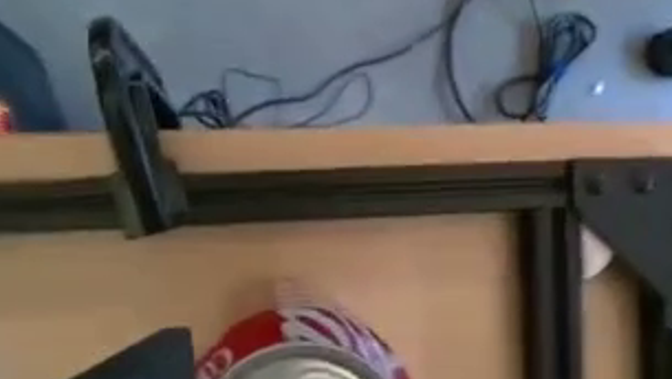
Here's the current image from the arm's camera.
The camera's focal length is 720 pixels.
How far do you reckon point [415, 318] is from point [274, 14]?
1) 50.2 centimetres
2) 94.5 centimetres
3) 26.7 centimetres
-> 2) 94.5 centimetres
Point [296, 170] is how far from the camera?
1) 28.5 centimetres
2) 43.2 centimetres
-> 1) 28.5 centimetres
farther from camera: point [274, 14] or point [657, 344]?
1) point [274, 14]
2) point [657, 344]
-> 1) point [274, 14]
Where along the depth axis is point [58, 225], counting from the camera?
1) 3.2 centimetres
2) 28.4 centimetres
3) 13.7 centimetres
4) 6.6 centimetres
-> 2) 28.4 centimetres
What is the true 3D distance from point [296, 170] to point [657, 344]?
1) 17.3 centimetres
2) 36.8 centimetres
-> 1) 17.3 centimetres
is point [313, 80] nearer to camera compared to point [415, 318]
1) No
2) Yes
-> 1) No
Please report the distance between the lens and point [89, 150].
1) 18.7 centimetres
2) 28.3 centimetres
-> 2) 28.3 centimetres
